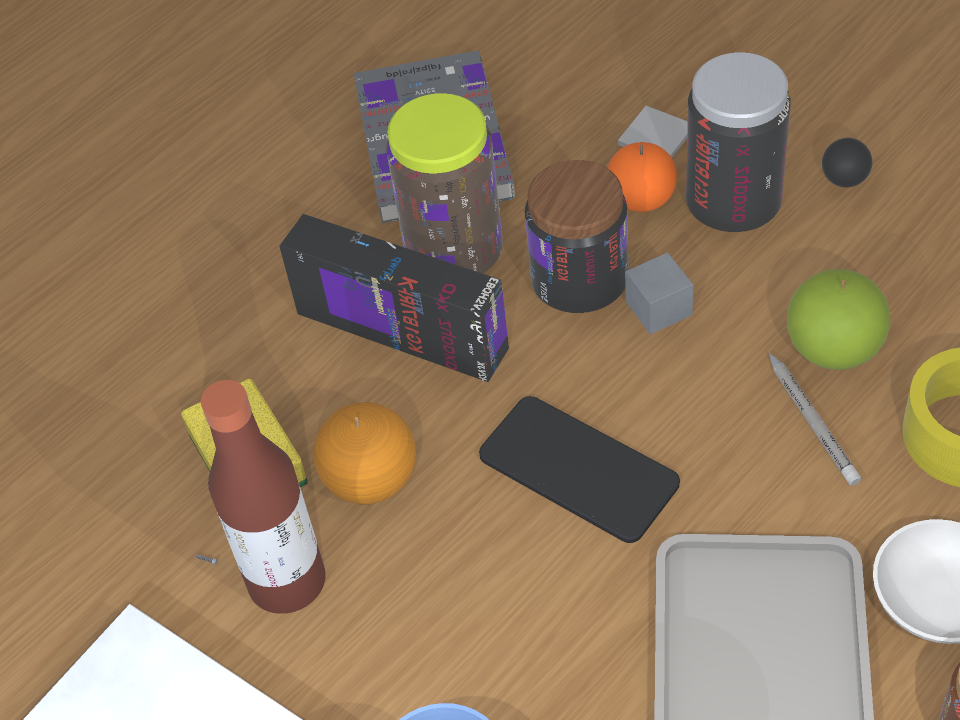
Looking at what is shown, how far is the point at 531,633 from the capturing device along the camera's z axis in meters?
1.209

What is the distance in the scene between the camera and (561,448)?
1296 millimetres

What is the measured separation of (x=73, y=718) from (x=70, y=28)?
776mm

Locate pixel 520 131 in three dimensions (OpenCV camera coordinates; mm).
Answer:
(37, -209, 1523)

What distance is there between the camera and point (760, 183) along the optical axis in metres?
1.377

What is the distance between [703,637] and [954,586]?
186 mm

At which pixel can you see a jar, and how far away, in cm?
(445, 181), 131.3 cm

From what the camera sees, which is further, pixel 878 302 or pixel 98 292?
pixel 98 292

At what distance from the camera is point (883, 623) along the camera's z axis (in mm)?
1191

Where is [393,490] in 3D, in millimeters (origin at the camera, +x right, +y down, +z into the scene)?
(-65, 99, 1257)

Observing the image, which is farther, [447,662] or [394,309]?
[394,309]

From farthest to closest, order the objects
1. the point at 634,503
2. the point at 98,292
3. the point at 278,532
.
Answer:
1. the point at 98,292
2. the point at 634,503
3. the point at 278,532

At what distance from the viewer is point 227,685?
117.4cm

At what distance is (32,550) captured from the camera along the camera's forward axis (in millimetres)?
1289

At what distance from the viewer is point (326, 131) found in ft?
5.066

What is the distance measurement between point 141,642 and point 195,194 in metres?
0.470

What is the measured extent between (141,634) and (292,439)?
20.9 centimetres

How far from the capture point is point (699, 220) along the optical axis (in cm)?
143.0
